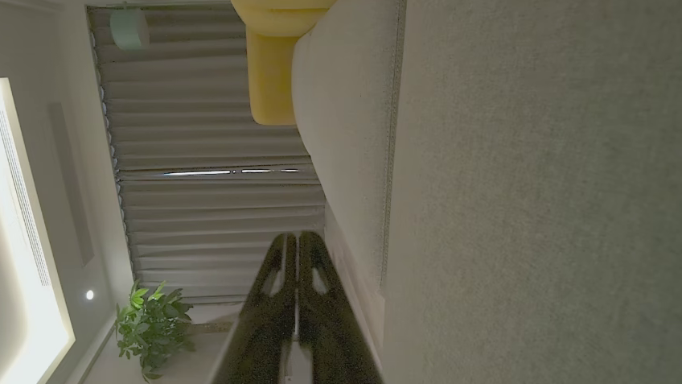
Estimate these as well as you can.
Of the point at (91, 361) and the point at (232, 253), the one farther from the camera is the point at (232, 253).
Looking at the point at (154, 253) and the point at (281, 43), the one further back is the point at (154, 253).
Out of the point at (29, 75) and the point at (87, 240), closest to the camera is the point at (29, 75).
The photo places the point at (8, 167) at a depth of two hundred fifty centimetres.
